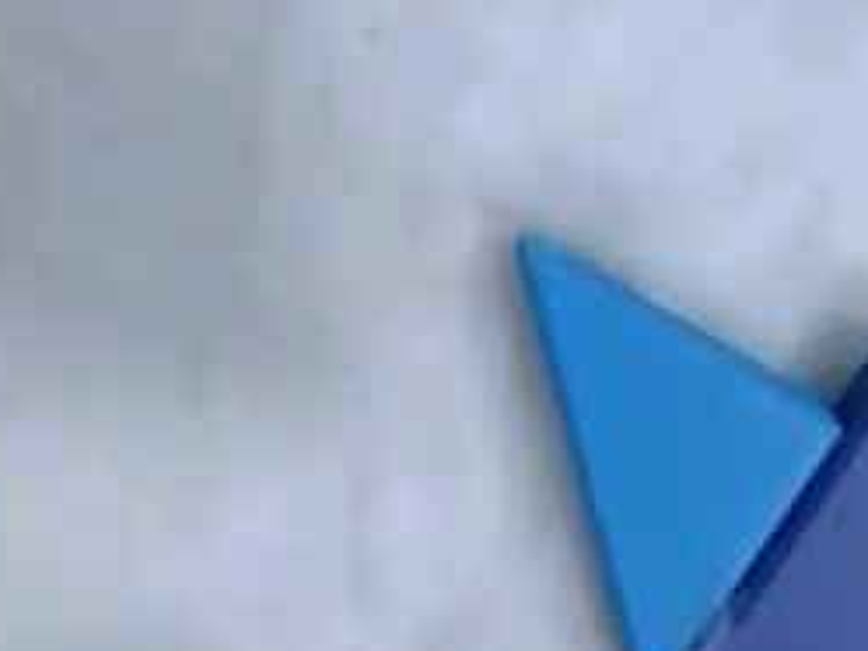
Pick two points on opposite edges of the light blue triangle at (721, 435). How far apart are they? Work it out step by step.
Actual size ≈ 2.3 cm
Edges: (578, 475), (827, 406)
Apparent size = √((827 - 578)² + (475 - 406)²) = 258 px
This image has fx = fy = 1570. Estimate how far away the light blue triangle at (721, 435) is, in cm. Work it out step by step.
Distance from the camera = focal length · actual size / apparent size = 1570 · 2.3 / 258 = 14.0 cm
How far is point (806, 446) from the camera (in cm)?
14.1
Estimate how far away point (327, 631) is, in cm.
16.0
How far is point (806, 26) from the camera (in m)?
0.138
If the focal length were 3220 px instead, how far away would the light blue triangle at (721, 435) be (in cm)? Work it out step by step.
Distance from the camera = focal length · actual size / apparent size = 3220 · 2.3 / 258 = 28.7 cm
